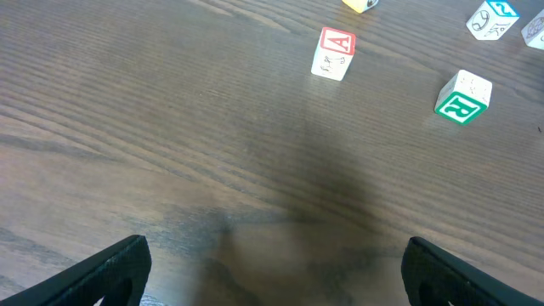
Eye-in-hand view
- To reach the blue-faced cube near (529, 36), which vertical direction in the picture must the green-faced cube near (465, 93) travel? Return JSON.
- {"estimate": "up"}
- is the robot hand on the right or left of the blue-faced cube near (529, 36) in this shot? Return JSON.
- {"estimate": "left"}
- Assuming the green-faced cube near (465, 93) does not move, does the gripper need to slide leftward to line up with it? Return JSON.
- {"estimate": false}
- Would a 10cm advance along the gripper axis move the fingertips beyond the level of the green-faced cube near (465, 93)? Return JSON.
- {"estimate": false}
